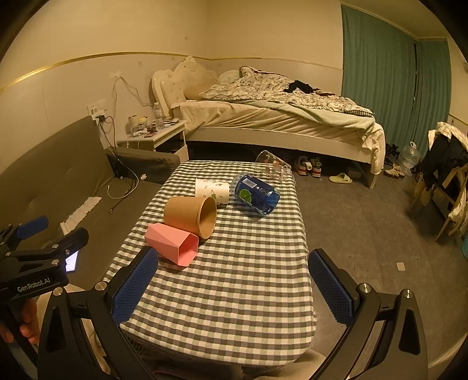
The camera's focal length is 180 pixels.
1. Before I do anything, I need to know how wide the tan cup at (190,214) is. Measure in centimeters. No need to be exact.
7
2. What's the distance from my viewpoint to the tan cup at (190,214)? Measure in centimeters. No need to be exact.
33
